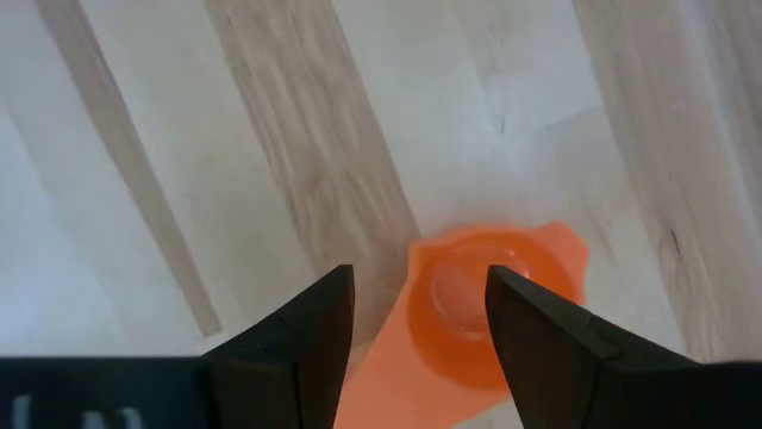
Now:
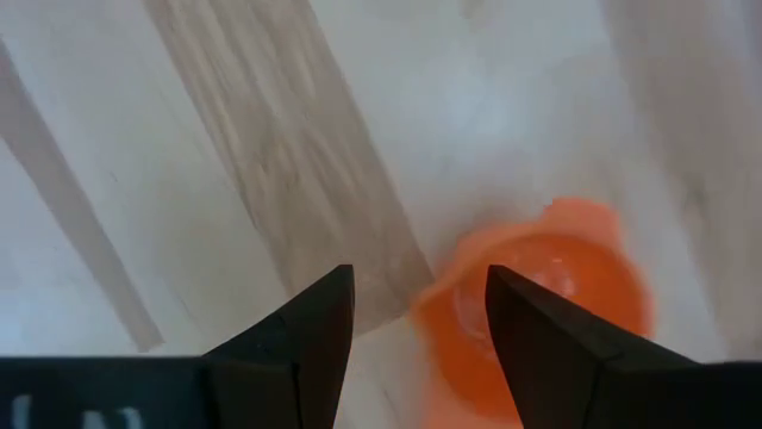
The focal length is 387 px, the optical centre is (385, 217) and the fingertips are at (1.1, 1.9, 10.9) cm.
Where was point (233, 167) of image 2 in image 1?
[286, 191]
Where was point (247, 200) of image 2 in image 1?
[296, 221]
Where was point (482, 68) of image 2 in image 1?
[494, 123]
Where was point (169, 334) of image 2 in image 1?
[226, 324]
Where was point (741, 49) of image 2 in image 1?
[719, 117]
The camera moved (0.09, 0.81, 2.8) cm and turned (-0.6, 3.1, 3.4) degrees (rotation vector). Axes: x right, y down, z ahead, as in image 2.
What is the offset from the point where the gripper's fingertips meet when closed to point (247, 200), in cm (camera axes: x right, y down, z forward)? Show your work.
Match in image 1: (296, 221)
Lens distortion: small
Without the rotation = (296, 221) rotated by (0.6, -3.1, -3.4) degrees = (274, 223)
Parallax in x = 274 - 247 = 27 px
Pixels from centre = 274 - 385 = -111 px
Depth = (focal length * move right - pixels from centre * move ahead) / parallax = (387 * 0.09 - (-111) * 2.8) / 27 = (34.83 - (-310.8)) / 27 = 345.63 / 27 = 12.8 cm
Right of the camera = (x - centre x) * depth / focal length = (247 - 385) * 12.8 / 387 = -4.6 cm
Down from the camera = (y - centre y) * depth / focal length = (200 - 217) * 12.8 / 387 = -0.6 cm
From the fingertips = (right, down, depth) - fingertips = (-4.6, -0.6, 12.8) - (1.1, 1.9, 10.9) = (-5.7, -2.5, 1.9) cm
Would the fingertips close on that exact spot? no
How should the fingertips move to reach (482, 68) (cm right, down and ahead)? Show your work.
Match in image 1: (494, 123)
Lens distortion: small
Without the rotation = (494, 123) rotated by (0.6, -3.1, -3.4) degrees = (466, 114)
Parallax in y = 114 - 68 = 46 px
Pixels from centre = 114 - 217 = -103 px
Depth = (focal length * move down - pixels from centre * move ahead) / parallax = (387 * 0.81 - (-103) * 2.8) / 46 = (313.47 - (-288.4)) / 46 = 601.87 / 46 = 13.1 cm
Right of the camera = (x - centre x) * depth / focal length = (482 - 385) * 13.1 / 387 = 3.3 cm
Down from the camera = (y - centre y) * depth / focal length = (68 - 217) * 13.1 / 387 = -5.0 cm
From the fingertips = (right, down, depth) - fingertips = (3.3, -5.0, 13.1) - (1.1, 1.9, 10.9) = (2.2, -6.9, 2.2) cm
Would the fingertips close on that exact spot? no
